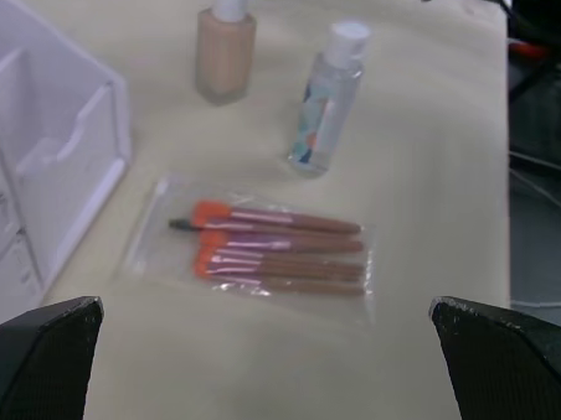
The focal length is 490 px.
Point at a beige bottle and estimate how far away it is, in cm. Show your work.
Location: (226, 27)
Edge pixels: (197, 39), (253, 42)
Size in the image = √((253 − 197)² + (42 − 39)²) = 56 px
Actual size ≈ 4.3 cm
Distance = focal length × actual size ÷ size in the image = 490 × 4.3 ÷ 56 = 37.6 cm
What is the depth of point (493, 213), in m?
0.351
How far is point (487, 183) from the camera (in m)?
0.372
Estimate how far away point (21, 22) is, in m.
0.265
